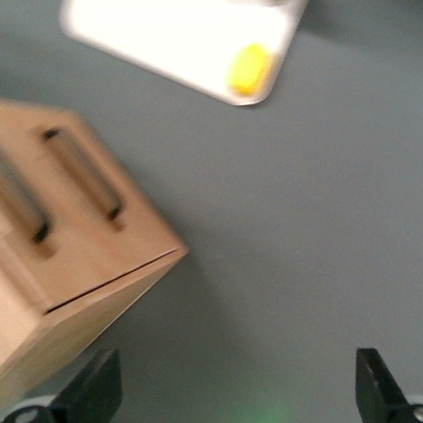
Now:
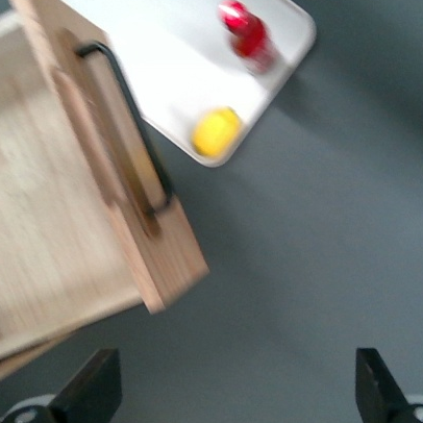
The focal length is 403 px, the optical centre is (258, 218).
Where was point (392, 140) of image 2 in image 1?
out of view
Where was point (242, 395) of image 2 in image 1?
[330, 325]
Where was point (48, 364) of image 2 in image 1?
[144, 330]
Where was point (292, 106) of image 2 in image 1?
[319, 24]
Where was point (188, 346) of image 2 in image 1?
[267, 287]
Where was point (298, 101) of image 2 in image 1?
[324, 17]
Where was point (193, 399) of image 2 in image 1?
[283, 338]
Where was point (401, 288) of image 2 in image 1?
out of view
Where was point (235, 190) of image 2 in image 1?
[281, 122]
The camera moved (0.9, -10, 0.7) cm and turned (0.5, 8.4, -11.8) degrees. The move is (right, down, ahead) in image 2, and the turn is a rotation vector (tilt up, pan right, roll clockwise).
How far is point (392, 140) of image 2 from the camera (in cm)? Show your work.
In image 1: out of view, so can't triangulate
Estimated depth ≈ 58.4 cm
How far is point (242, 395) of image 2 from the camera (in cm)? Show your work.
In image 1: (330, 325)
Lens distortion: small
With the camera's turn undone = (330, 325) rotated by (-0.5, -8.4, 11.8) degrees = (247, 334)
Parallax in y = 334 - 395 = -61 px
Pixels from centre = 334 - 218 = 116 px
Depth = (focal length * move down - pixels from centre * move ahead) / parallax = (403 * (-10) - 116 * 0.7) / (-61) = (-4030 - 81.2) / (-61) = -4111.2 / (-61) = 67.4 cm
